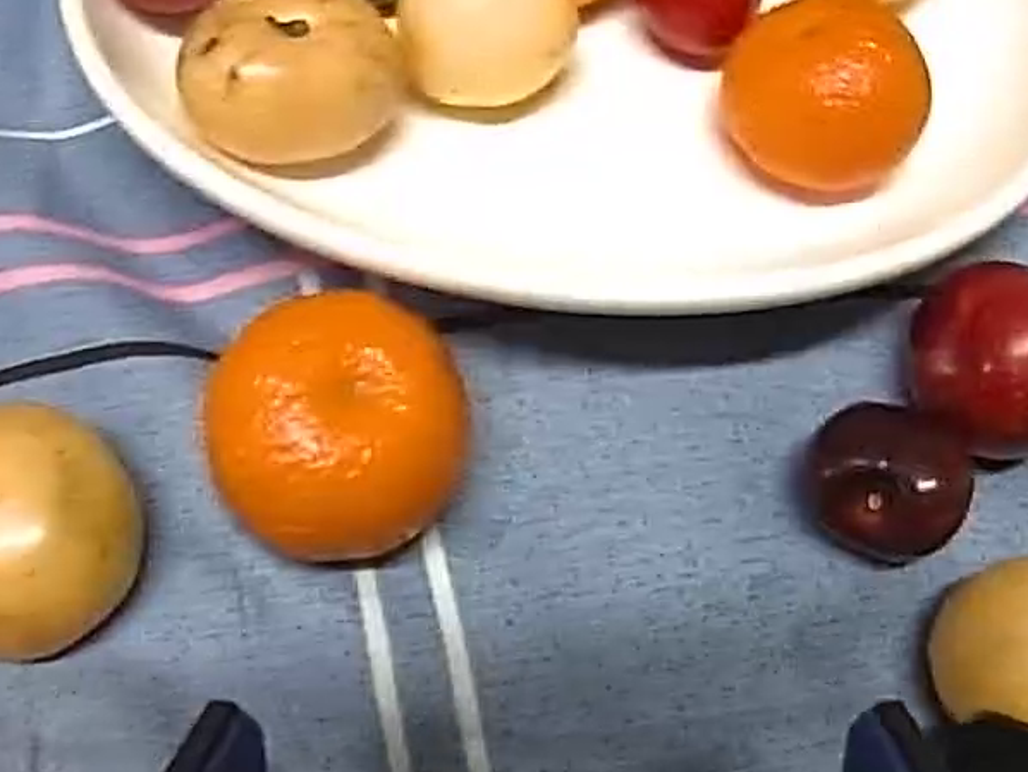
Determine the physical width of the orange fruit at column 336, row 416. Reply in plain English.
Around 0.044 metres, I'd say.
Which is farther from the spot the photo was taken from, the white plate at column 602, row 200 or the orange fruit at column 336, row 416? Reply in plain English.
The white plate is deeper.
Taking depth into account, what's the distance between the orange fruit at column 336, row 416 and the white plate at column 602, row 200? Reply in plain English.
The distance is about 0.084 metres.
